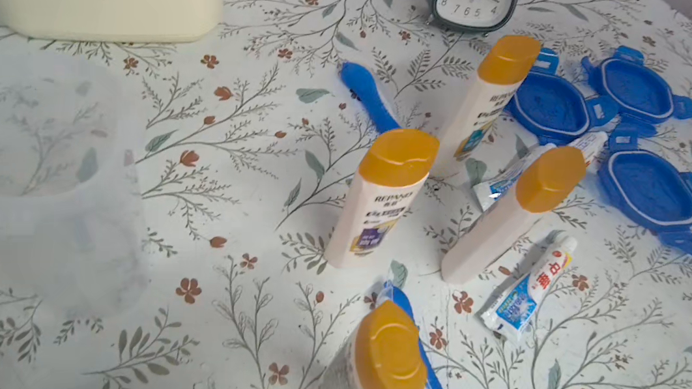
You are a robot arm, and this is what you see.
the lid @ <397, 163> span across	3.4 centimeters.
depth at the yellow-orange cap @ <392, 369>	17.0 centimeters.
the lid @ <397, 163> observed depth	22.6 centimeters.
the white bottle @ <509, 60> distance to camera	27.8 centimeters.
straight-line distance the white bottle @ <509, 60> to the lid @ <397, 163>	12.0 centimeters.
